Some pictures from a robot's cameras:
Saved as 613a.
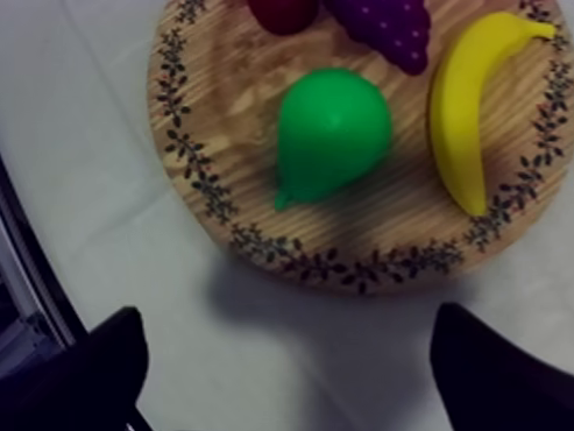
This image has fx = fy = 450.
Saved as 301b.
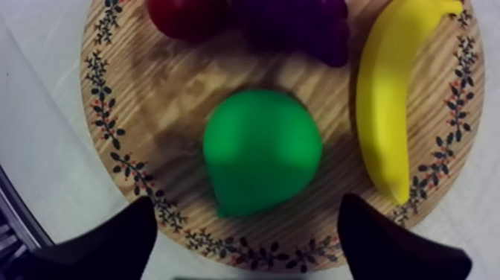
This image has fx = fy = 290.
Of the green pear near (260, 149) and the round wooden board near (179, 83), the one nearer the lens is the green pear.
